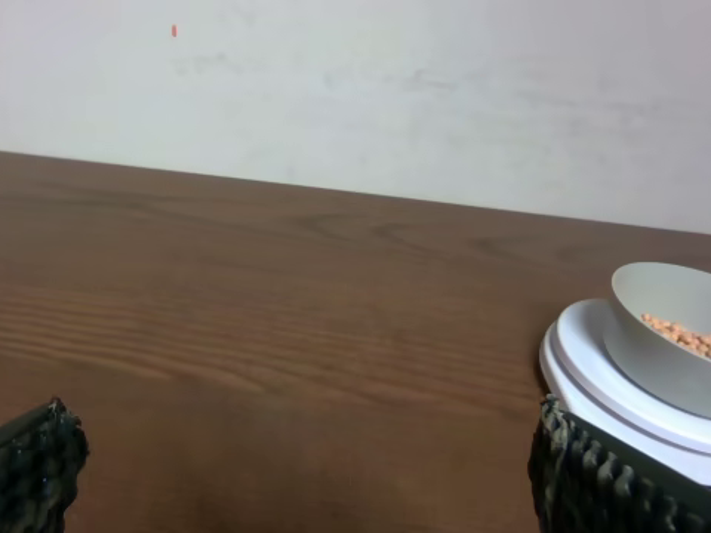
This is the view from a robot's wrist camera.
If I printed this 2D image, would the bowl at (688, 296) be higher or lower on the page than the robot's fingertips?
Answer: higher
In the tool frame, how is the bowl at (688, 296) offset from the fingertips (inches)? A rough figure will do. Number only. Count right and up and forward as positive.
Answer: 11, -4, 9
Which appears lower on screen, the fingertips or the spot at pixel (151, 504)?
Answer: the spot at pixel (151, 504)
